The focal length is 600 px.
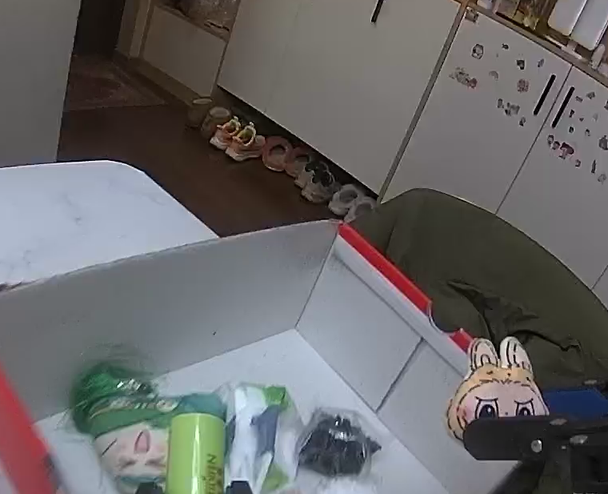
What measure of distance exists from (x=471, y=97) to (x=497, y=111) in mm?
102

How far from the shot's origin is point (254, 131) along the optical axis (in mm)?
2499

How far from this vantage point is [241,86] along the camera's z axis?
2.609 metres

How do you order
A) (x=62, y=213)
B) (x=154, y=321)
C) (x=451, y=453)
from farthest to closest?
(x=62, y=213)
(x=451, y=453)
(x=154, y=321)

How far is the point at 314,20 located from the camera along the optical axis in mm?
2265

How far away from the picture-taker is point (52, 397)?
1.074 feet

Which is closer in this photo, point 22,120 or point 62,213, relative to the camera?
point 62,213

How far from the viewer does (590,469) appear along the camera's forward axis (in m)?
0.185

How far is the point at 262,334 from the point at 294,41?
210.1 cm

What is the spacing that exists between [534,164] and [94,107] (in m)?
1.836

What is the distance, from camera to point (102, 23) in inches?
114.71

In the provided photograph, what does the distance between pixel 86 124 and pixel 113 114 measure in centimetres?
18.4

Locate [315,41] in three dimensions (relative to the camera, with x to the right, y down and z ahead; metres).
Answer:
(0.068, -0.818, 2.281)

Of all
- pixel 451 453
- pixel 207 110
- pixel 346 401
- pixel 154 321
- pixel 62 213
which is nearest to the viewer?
pixel 154 321

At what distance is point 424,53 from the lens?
1.989m

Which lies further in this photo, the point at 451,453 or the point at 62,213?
the point at 62,213

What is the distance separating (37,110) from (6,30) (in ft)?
0.755

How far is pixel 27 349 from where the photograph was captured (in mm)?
291

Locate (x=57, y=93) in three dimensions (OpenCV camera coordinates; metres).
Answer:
(-0.557, -0.379, 1.288)

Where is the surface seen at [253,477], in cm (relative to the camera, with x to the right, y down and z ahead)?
(-2.5, 12.0, 29.7)

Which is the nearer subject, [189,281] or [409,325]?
[189,281]

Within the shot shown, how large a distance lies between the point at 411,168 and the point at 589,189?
65.8 centimetres

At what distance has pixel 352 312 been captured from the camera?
0.449m
